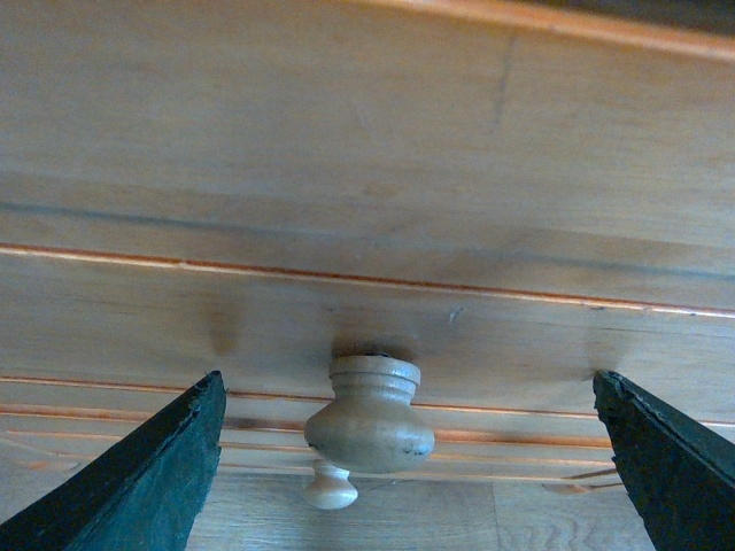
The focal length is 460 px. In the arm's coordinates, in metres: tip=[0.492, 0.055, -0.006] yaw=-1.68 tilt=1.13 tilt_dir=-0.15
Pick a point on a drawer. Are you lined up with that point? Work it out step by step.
Drawer: at (343, 309)
Spot straight below the gripper: (404, 383)
Offset right in the picture ~ -0.015 m
Offset up in the picture ~ 0.000 m
Picture right, in the arm's axes = (cos(yaw), sin(yaw)) = (cos(-1.68), sin(-1.68)) = (-0.109, -0.994)
Picture up, in the arm's axes = (-sin(yaw), cos(yaw)) = (0.994, -0.109)
Move = offset right * picture right + offset up * picture up = -0.015 * (-0.109, -0.994) + 0.000 * (0.994, -0.109) = (0.002, 0.015) m
Goal = tip + move = (0.492, 0.055) + (0.002, 0.015) = (0.494, 0.070) m
Length of the move = sqrt(0.002**2 + 0.015**2) = 0.015 m
Lined up (within 0.02 m)? 0.015 < 0.02, so yes
